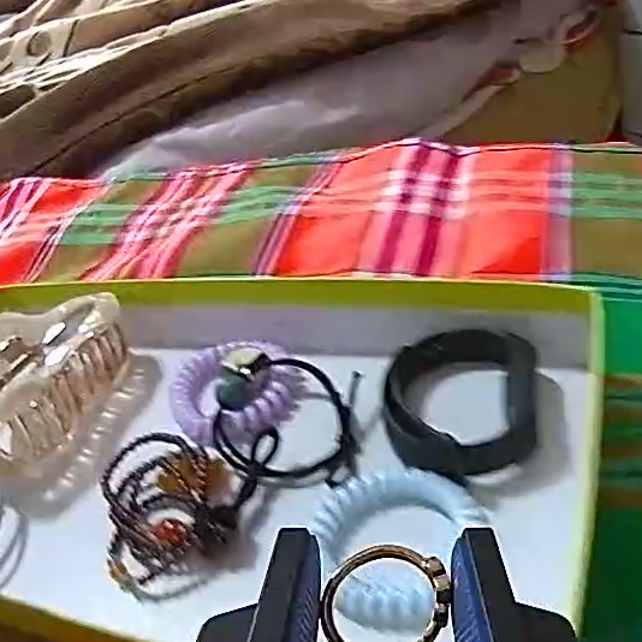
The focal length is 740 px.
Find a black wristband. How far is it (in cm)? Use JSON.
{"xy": [420, 447], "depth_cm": 23.1}
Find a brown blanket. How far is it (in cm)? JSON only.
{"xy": [25, 111], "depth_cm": 58.4}
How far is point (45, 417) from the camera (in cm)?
25.8
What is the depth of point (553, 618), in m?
0.098
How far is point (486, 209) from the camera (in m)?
0.347
